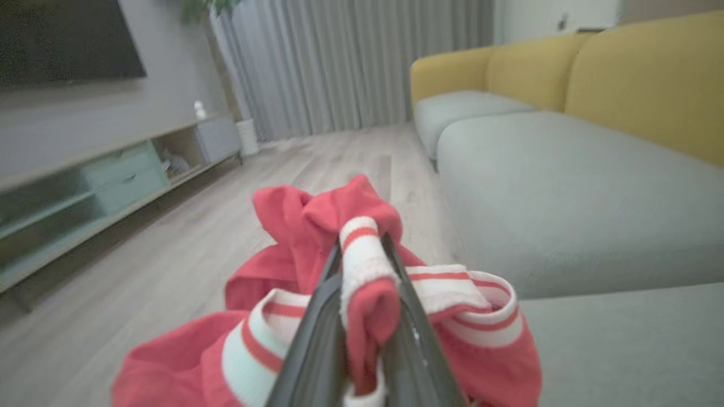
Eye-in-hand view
### How far is point (228,83) from where the picture was taken?
(1) 4.82 metres (2) 2.70 metres (3) 1.51 metres
(2)

### Is point (208,18) out past 6 metres from the camera?
(1) No (2) Yes
(1)

### In terms of distance from the camera, does point (141,41) exceed point (130,319)?
(1) No (2) Yes
(2)

### What distance is point (190,113) from the camera at?
(1) 4.48 metres (2) 8.14 metres (3) 14.78 metres (4) 2.47 metres
(4)

### Estimate depth: point (525,184).
(1) 0.34 metres (2) 0.63 metres (3) 0.18 metres (4) 0.10 metres
(2)

### Give me the depth of point (54,137).
(1) 2.31 metres (2) 5.82 metres (3) 3.66 metres (4) 1.45 metres
(4)

### If you measured straight from point (130,319) to point (141,41) with a ruler, what would you get?
(1) 0.56 metres (2) 2.20 metres (3) 0.28 metres (4) 1.11 metres
(2)

### I need the actual distance from point (228,83) to point (190,113), not the on-screen one.
(1) 0.99 metres (2) 0.50 metres
(2)

